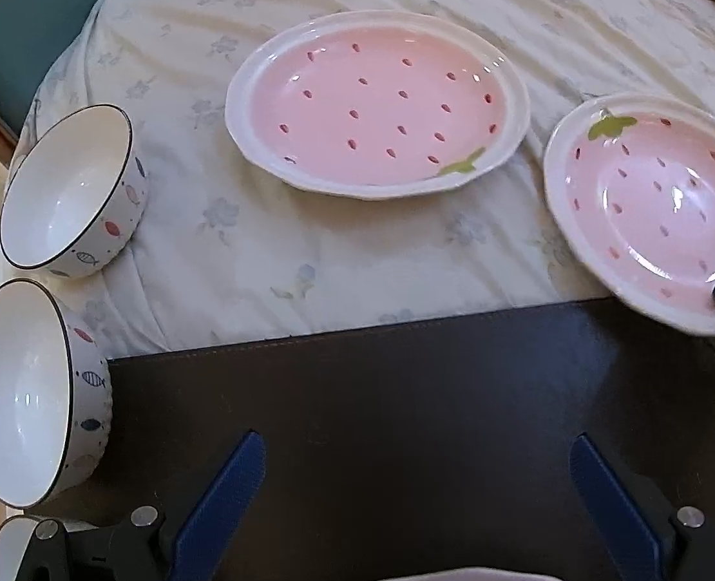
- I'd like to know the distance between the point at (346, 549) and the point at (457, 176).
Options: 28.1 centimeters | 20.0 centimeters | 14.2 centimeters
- 20.0 centimeters
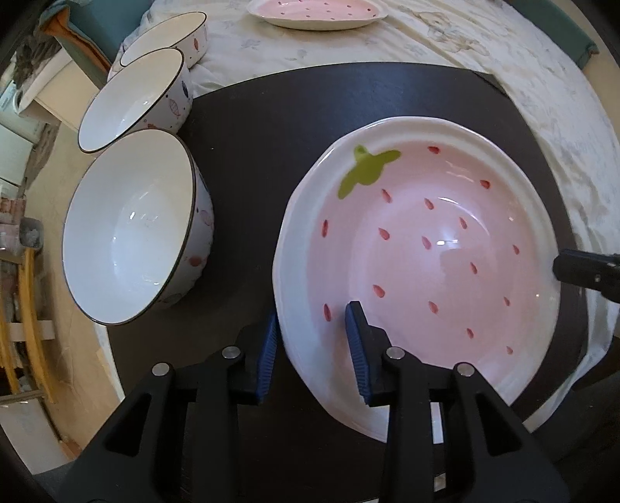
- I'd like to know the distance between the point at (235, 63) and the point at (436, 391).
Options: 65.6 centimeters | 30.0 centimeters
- 30.0 centimeters
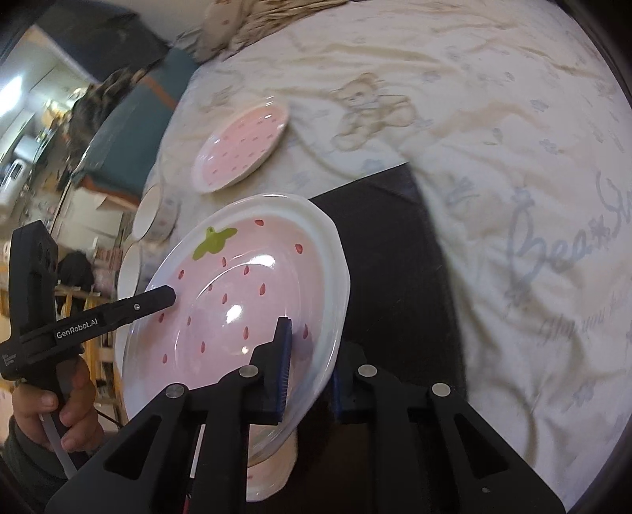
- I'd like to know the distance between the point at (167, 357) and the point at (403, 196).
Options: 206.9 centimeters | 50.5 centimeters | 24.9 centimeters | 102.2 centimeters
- 24.9 centimeters
